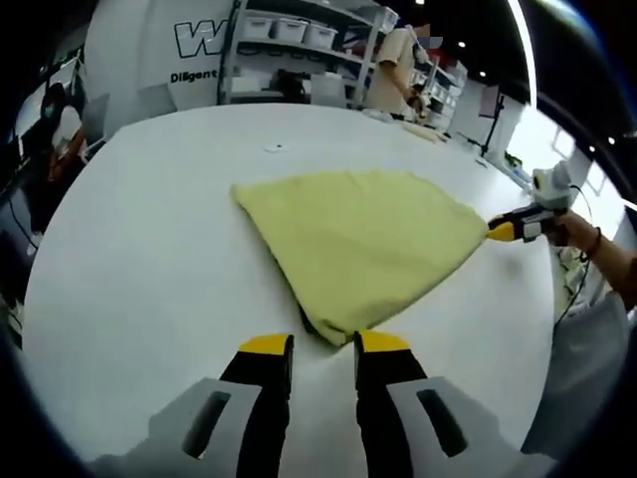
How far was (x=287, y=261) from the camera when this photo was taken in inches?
6.66

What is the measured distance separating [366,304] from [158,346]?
15.8cm

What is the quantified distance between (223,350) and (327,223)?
0.154 m

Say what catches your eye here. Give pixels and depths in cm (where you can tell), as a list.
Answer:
- tan shirt (394, 46)
- big white round table (149, 259): 14.4 cm
- pale yellow folded cloth garment (363, 242): 20.8 cm

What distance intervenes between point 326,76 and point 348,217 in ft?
7.633

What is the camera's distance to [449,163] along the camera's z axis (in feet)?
2.058

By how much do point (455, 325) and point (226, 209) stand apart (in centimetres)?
26.0

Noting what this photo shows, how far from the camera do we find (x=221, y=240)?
0.180 meters

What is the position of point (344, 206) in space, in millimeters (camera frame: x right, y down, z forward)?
(26, -39, 249)

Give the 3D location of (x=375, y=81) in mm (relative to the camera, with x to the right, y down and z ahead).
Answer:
(358, -1081, 1119)

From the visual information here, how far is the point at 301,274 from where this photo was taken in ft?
0.532

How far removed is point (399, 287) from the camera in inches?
6.94

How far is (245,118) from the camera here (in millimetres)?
527

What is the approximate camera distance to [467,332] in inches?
5.99

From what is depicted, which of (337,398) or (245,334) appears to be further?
(245,334)

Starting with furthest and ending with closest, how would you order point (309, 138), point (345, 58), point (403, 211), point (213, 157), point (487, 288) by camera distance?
point (345, 58), point (309, 138), point (213, 157), point (403, 211), point (487, 288)

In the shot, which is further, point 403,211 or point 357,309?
point 403,211

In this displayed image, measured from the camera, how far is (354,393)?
0.356 ft
